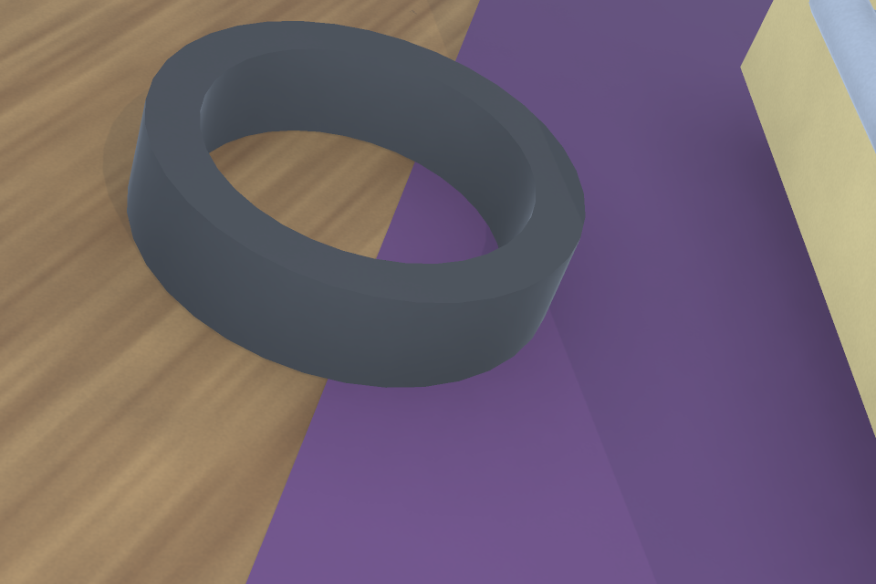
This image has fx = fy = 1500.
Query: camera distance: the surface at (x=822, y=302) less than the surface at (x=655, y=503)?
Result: no
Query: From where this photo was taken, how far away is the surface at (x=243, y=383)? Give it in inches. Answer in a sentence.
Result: In camera coordinates, the surface at (x=243, y=383) has a depth of 11.7 inches.
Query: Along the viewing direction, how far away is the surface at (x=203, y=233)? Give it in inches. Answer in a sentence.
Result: The estimated depth of the surface at (x=203, y=233) from the camera is 11.6 inches.
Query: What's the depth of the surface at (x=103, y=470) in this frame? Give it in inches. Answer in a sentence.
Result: Seen from the camera, the surface at (x=103, y=470) lies at a depth of 10.7 inches.
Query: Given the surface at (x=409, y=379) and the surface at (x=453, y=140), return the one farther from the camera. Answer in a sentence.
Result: Of the surface at (x=409, y=379) and the surface at (x=453, y=140), the one sitting further away is the surface at (x=453, y=140).
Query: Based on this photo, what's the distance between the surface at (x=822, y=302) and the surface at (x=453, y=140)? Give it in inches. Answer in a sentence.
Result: From the surface at (x=822, y=302) to the surface at (x=453, y=140) it is 4.0 inches.
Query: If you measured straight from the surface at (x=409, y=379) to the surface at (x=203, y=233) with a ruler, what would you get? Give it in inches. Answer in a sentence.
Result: Going straight from the surface at (x=409, y=379) to the surface at (x=203, y=233) covers 2.0 inches.
